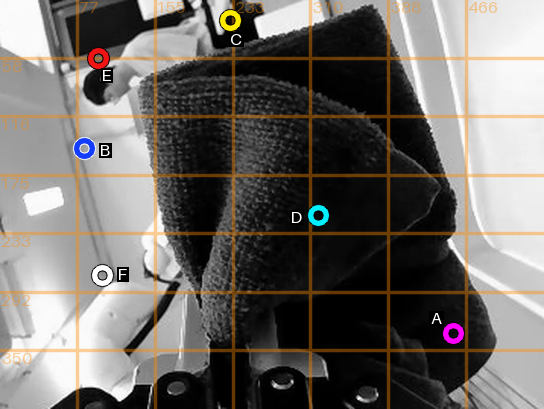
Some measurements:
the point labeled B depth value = 6.34 meters
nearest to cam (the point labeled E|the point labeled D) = the point labeled D
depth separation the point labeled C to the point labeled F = 3.93 meters
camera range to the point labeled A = 0.15 meters
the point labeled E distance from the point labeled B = 1.16 meters
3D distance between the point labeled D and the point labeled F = 6.34 meters
